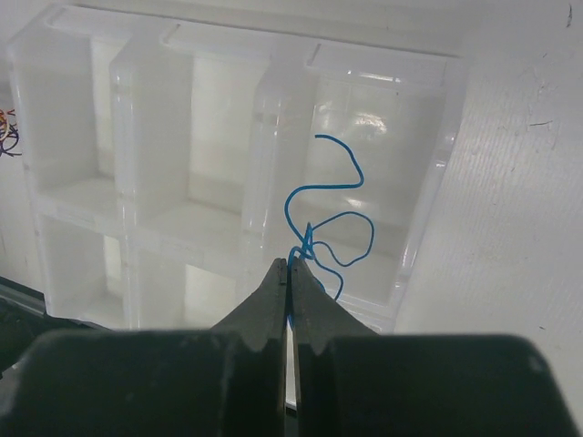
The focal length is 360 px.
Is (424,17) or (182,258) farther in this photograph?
(182,258)

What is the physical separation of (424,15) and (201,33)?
0.168 metres

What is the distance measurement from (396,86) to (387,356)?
252 mm

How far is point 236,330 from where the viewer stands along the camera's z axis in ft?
0.253

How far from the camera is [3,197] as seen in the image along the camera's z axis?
0.480 meters

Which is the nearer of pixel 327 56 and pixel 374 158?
pixel 327 56

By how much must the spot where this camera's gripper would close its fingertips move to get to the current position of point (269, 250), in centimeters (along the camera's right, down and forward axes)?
(-1.7, 0.4, 13.6)

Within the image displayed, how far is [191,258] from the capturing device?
0.998 feet

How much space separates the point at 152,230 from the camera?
0.310 m

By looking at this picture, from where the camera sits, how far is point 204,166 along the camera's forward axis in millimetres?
358

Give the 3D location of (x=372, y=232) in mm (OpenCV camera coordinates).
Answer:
(72, 8, 320)

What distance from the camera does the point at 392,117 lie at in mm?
284

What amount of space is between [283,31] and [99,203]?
0.231m

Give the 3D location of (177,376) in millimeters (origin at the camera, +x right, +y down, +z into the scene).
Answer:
(-10, 13, 31)

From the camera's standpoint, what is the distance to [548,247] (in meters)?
0.279

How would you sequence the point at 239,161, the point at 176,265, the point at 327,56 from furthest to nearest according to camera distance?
1. the point at 176,265
2. the point at 239,161
3. the point at 327,56

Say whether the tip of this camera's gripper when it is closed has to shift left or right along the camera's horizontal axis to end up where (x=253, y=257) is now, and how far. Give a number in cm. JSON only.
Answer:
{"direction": "left", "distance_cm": 3.0}

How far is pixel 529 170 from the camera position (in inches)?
10.46

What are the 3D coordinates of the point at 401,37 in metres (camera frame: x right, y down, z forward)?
(0.082, -0.139, 0.265)

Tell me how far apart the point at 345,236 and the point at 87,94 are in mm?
302

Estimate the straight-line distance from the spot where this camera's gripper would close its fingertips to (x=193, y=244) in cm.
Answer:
17.1

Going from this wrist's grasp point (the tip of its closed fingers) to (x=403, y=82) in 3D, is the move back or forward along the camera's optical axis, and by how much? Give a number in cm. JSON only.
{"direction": "forward", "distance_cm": 9.4}

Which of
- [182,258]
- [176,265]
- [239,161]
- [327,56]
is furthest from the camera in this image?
[176,265]

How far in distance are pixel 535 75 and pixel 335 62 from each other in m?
0.139

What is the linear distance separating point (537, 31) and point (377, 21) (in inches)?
4.24

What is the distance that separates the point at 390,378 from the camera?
0.031 metres

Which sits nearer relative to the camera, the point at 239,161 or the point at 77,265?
the point at 239,161
